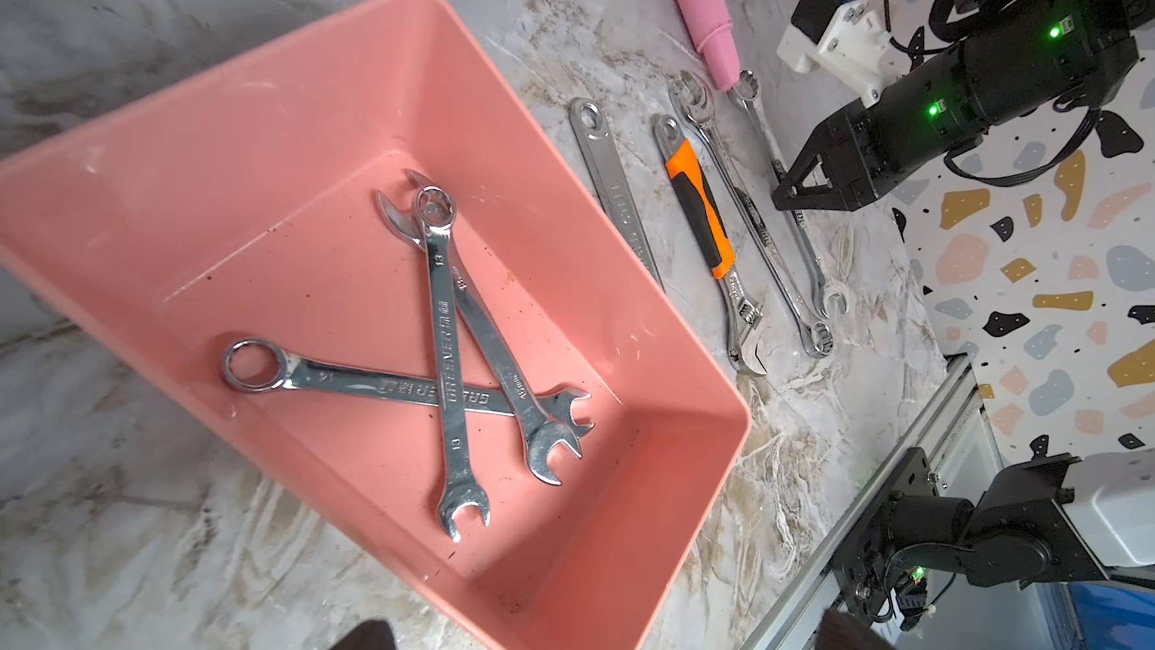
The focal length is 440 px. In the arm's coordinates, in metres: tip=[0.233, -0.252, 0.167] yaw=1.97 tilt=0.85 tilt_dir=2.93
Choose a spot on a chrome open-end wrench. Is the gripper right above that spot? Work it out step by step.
Chrome open-end wrench: at (543, 429)
Where the gripper would land: (443, 550)
Gap right in the image ~ 0.046 m
Gap up in the image ~ 0.058 m
Image right, in the arm's axes = (cos(yaw), sin(yaw)) = (cos(1.97), sin(1.97)) = (-0.389, 0.921)
Image up, in the arm's axes = (-sin(yaw), cos(yaw)) = (-0.921, -0.389)
Move = gap right * image right + gap up * image up = 0.046 * (-0.389, 0.921) + 0.058 * (-0.921, -0.389) = (-0.071, 0.020) m
Goal = tip + move = (0.233, -0.252) + (-0.071, 0.020) = (0.162, -0.232) m
Length of the move = sqrt((-0.071)**2 + 0.020**2) = 0.074 m
Lined up (within 0.02 m)? 0.074 >= 0.02, so no
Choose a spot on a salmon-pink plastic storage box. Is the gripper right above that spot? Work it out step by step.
Salmon-pink plastic storage box: at (189, 221)
Where the gripper would land: (443, 550)
Gap right in the image ~ -0.103 m
Gap up in the image ~ 0.117 m
Image right, in the arm's axes = (cos(yaw), sin(yaw)) = (cos(1.97), sin(1.97)) = (-0.389, 0.921)
Image up, in the arm's axes = (-sin(yaw), cos(yaw)) = (-0.921, -0.389)
Move = gap right * image right + gap up * image up = -0.103 * (-0.389, 0.921) + 0.117 * (-0.921, -0.389) = (-0.068, -0.140) m
Goal = tip + move = (0.233, -0.252) + (-0.068, -0.140) = (0.165, -0.392) m
Length of the move = sqrt((-0.068)**2 + (-0.140)**2) = 0.156 m
Lined up (within 0.02 m)? 0.156 >= 0.02, so no
